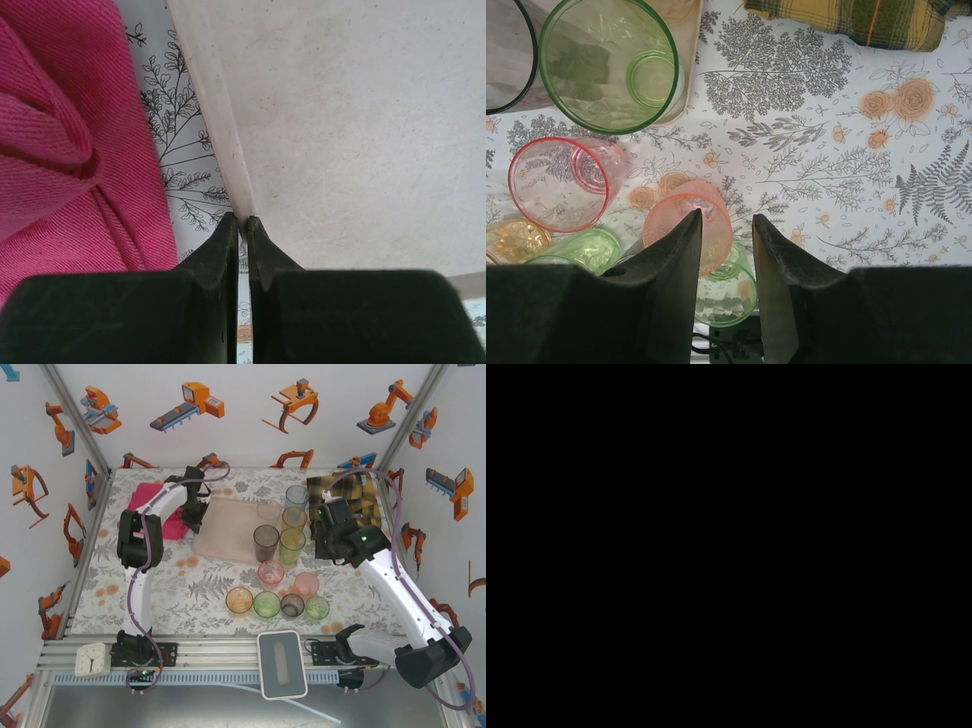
Operator: How much distance separates the camera from pixel (907, 196), in m? Leave out the unit.
Robot: 0.351
Operator: Distance from camera: which is greater, pixel (670, 76) or pixel (574, 229)?
Robot: pixel (670, 76)
Operator: Compute the depth of the floral tabletop at (827, 151) in camera coordinates. Answer in m. Leave out the unit.
Robot: 0.336
